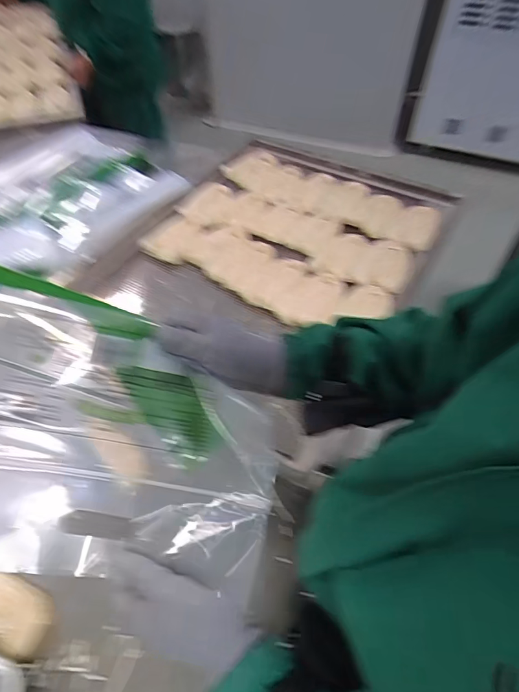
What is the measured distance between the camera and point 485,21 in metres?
1.740

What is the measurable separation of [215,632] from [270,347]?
9.25 inches

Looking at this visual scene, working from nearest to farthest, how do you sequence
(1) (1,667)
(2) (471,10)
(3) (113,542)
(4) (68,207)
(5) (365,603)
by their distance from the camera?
(5) (365,603) → (3) (113,542) → (1) (1,667) → (4) (68,207) → (2) (471,10)

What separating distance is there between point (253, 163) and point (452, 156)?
146.0cm

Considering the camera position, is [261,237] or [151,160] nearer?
[261,237]

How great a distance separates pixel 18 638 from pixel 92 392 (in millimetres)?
325

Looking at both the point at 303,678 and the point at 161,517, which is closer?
the point at 303,678

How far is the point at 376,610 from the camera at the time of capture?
285 millimetres

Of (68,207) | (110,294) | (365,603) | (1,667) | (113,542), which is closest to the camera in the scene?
(365,603)

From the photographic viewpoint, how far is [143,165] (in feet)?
3.434

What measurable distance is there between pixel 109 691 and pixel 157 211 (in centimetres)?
83.0

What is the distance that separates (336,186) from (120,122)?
0.930 meters

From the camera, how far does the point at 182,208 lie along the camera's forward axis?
93.3 centimetres

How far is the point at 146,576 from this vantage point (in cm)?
34.9

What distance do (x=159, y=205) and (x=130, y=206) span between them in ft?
0.206

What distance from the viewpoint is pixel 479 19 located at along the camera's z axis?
1.738 metres

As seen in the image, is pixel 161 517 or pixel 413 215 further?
pixel 413 215

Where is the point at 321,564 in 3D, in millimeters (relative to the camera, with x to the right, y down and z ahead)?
(48, 171, 326)

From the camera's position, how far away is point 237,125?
2.296 m

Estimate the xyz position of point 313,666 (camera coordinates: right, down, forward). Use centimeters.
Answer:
(4.1, 24.4, 31.8)

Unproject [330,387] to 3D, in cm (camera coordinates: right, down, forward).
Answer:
(6.8, 4.0, 40.3)

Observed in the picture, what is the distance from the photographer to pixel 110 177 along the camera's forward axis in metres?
1.005

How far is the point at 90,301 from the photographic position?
15.17 inches
